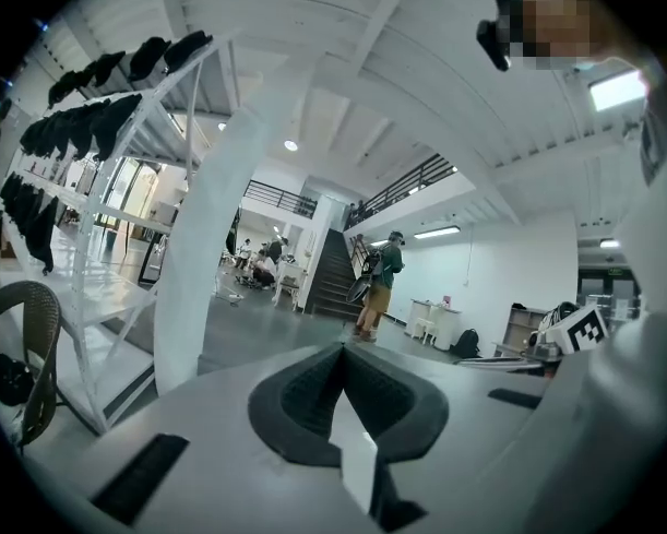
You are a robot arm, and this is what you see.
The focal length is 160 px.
Prompt: Find the distance between the spot at (290,188) and the camera. I need it in m. Format: JSON
Response: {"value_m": 6.35}

Prompt: Find the distance between the spot at (451,300) and the camera. I need it in m. Format: JSON
Response: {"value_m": 2.83}

Prompt: Find the distance between the spot at (249,340) and the camera. I need it in m. Format: JSON
Response: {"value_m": 1.28}

Prompt: Find the distance between the spot at (342,196) and the camera. I need it in m. Format: JSON
Response: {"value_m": 7.04}

Prompt: Find the distance between the spot at (263,280) and the camera. I need it in m. Format: JSON
Response: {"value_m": 3.70}

Prompt: Find the distance between the spot at (481,223) and the camera. I need it in m. Format: JSON
Response: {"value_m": 2.52}

Prompt: If you measured straight from the spot at (290,188) to the spot at (420,193) with a ruler, what would you get? I need it in m. Format: JSON
Response: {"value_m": 5.34}

Prompt: i need the depth for the spot at (420,193)
I need it in m. Format: JSON
Response: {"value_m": 2.69}

